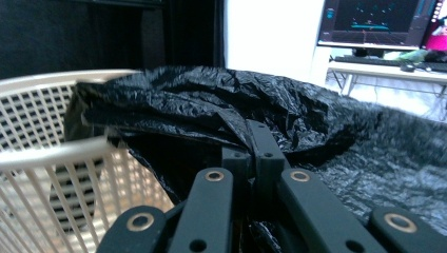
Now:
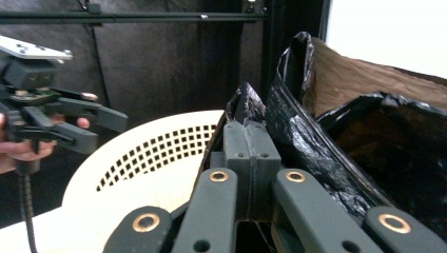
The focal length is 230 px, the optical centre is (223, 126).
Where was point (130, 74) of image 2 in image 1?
[0, 59]
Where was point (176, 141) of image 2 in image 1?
[49, 101]
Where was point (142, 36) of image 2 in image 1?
[13, 13]
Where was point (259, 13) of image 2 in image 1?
[158, 1]
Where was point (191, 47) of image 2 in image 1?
[83, 32]
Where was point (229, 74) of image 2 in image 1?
[131, 63]
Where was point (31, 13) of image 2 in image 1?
out of view
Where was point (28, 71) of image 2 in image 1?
out of view
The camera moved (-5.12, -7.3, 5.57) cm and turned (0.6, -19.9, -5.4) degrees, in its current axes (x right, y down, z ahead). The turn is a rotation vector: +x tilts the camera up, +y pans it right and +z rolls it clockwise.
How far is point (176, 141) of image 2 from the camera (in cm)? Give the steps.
Same point in image 1: (49, 101)
Lens distortion: small
Corrected for the turn = (49, 101) rotated by (-0.6, 19.9, 5.4) degrees = (154, 97)
Parallax in y = 97 − 141 = -44 px
Pixels from centre = 97 − 126 = -29 px
Depth = (focal length × move down − pixels from centre × move ahead) ÷ parallax = (230 × (-7.3) − (-29) × 5.57) ÷ (-44) = (-1679 − (-161.53)) ÷ (-44) = -1517.47 ÷ (-44) = 34.5 cm
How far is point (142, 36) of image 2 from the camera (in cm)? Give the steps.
Same point in image 1: (13, 13)
Lens distortion: small
Corrected for the turn = (13, 13) rotated by (-0.6, 19.9, 5.4) degrees = (137, 26)
Parallax in y = 26 − 36 = -10 px
Pixels from centre = 26 − 126 = -100 px
Depth = (focal length × move down − pixels from centre × move ahead) ÷ parallax = (230 × (-7.3) − (-100) × 5.57) ÷ (-10) = (-1679 − (-557)) ÷ (-10) = -1122 ÷ (-10) = 112.2 cm
